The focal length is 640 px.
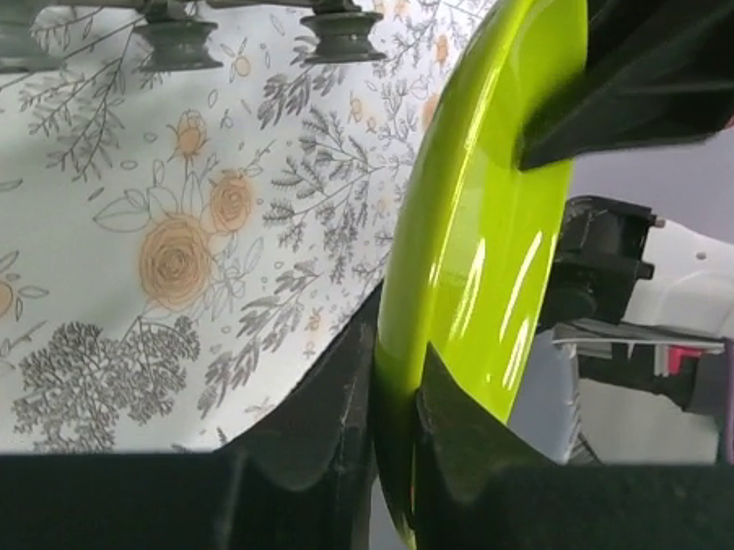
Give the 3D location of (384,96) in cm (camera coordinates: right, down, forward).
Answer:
(1.2, -11.6, 41.4)

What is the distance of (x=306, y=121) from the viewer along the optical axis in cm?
34.7

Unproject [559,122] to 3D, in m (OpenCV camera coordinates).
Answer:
(0.058, -0.046, 0.189)

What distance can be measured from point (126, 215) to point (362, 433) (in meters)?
0.190

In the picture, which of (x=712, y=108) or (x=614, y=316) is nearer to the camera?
(x=712, y=108)

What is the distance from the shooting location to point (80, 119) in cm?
23.6

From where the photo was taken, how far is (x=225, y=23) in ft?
0.953

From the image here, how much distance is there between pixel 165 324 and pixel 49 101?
102mm

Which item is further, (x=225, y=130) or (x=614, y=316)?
(x=614, y=316)

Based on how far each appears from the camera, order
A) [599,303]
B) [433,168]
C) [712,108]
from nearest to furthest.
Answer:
[433,168], [712,108], [599,303]

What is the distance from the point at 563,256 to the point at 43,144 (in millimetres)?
329

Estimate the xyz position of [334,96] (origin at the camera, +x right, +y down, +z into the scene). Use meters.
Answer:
(-0.018, -0.103, 0.367)

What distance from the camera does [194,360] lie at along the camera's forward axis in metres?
0.296

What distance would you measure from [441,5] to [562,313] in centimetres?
24.4

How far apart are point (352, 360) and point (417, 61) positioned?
0.368 meters

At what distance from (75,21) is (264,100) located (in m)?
0.103

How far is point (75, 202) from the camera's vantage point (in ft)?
0.779

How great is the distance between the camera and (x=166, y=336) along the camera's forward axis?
281mm

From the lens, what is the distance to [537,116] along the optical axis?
195mm

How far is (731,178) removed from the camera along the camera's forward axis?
2.142 feet

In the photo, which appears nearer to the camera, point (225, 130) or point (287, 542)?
point (287, 542)

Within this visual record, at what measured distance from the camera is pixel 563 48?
185 millimetres

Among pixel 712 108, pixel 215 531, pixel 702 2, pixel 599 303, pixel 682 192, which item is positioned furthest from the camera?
pixel 682 192
